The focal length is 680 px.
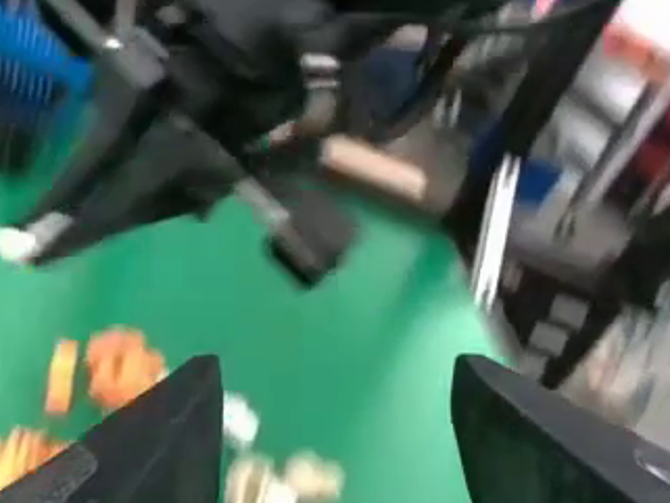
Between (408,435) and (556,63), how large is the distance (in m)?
0.434

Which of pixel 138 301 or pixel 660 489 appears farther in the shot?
pixel 138 301

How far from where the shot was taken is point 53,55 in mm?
565

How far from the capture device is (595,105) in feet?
12.645

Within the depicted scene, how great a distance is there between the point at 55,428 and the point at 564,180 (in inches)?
151.14

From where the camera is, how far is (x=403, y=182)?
81.1 centimetres

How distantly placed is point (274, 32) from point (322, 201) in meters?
0.070

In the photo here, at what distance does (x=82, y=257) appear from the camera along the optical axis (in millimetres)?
448

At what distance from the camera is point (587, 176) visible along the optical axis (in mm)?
3987

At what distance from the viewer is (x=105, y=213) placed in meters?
0.259

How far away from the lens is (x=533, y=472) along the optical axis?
0.080 m

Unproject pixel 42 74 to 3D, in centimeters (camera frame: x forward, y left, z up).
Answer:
(55.1, 24.7, 15.0)

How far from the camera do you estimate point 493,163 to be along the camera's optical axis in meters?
0.756

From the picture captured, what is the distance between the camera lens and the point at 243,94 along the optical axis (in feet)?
0.895

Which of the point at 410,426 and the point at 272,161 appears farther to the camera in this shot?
the point at 410,426

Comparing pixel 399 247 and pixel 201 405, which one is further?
pixel 399 247

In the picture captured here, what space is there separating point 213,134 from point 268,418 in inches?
7.62

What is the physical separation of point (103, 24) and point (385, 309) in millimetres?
357

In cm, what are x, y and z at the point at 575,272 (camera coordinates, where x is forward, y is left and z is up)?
(84.5, -28.9, -2.6)

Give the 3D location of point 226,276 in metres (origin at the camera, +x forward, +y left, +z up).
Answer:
(0.510, 0.084, -0.019)

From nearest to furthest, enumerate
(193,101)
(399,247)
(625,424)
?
(193,101) < (399,247) < (625,424)

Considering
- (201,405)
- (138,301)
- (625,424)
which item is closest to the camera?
(201,405)
